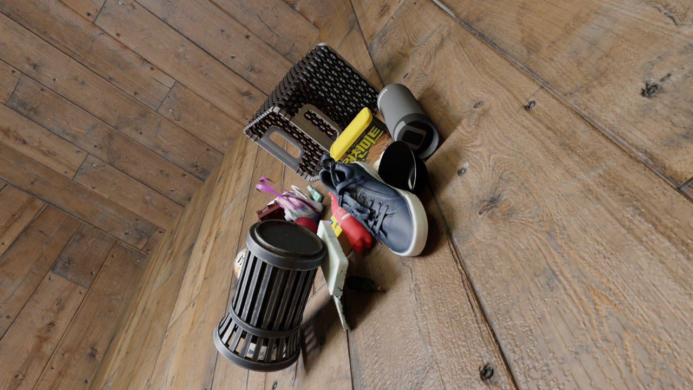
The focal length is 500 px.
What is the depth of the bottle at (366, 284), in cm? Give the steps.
Opposite edges: (345, 283), (383, 289)
Actual span across the line of sight: about 6.8 cm
Span in the image = sqrt((383 - 345)^2 + (289 - 283)^2) = 38 px
Depth = focal length * actual span / span in the image = 500 * 6.8 / 38 = 89.5 cm
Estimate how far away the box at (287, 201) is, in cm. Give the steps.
Opposite edges: (262, 183), (316, 220)
Actual span across the line of sight: about 18.1 cm
Span in the image = sqrt((316 - 262)^2 + (220 - 183)^2) = 65 px
Depth = focal length * actual span / span in the image = 500 * 18.1 / 65 = 139.2 cm
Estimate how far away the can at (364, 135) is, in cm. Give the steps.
Opposite edges: (375, 116), (336, 161)
Actual span across the line of sight: about 13.3 cm
Span in the image = sqrt((375 - 336)^2 + (161 - 116)^2) = 60 px
Depth = focal length * actual span / span in the image = 500 * 13.3 / 60 = 110.8 cm
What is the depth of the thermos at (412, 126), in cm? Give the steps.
Opposite edges: (383, 88), (430, 156)
Actual span across the line of sight: about 17.2 cm
Span in the image = sqrt((430 - 383)^2 + (156 - 88)^2) = 83 px
Depth = focal length * actual span / span in the image = 500 * 17.2 / 83 = 103.6 cm
